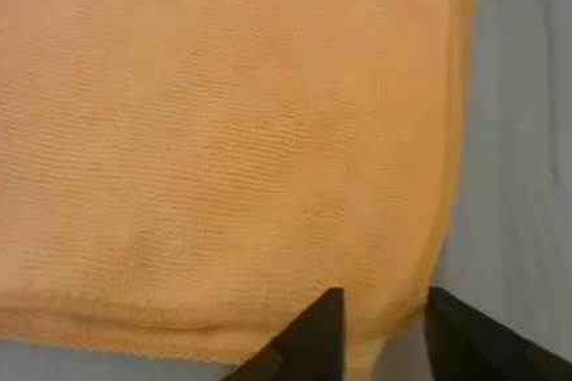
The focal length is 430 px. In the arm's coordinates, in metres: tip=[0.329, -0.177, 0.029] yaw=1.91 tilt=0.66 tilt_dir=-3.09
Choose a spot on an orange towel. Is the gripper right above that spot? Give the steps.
Orange towel: pixel (191, 145)
Spot straight below the gripper: (362, 318)
Gap right in the picture ~ -0.057 m
Gap up in the picture ~ 0.056 m
Picture right, in the arm's axes = (cos(yaw), sin(yaw)) = (cos(1.91), sin(1.91)) = (-0.333, 0.943)
Picture up, in the arm's axes = (-sin(yaw), cos(yaw)) = (-0.943, -0.333)
Move = gap right * picture right + gap up * picture up = -0.057 * (-0.333, 0.943) + 0.056 * (-0.943, -0.333) = (-0.034, -0.072) m
New position = tip + move = (0.329, -0.177) + (-0.034, -0.072) = (0.295, -0.249) m
Length of the move = sqrt((-0.034)**2 + (-0.072)**2) = 0.080 m
Lined up (within 0.02 m)? 0.080 >= 0.02, so no
